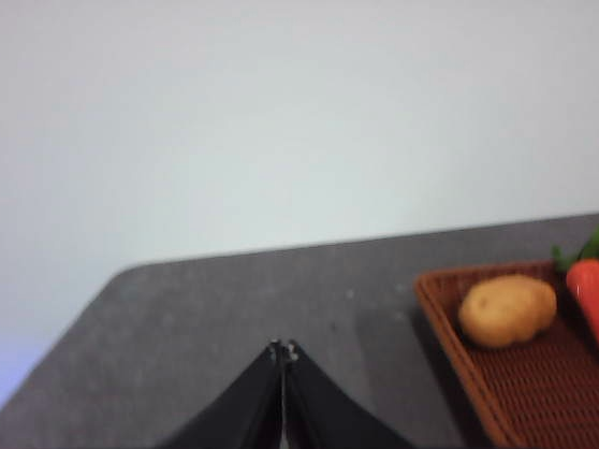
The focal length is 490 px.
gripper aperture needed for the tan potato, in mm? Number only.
63
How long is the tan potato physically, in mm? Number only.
88
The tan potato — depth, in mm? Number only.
430
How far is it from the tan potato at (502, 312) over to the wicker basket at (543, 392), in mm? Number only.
73
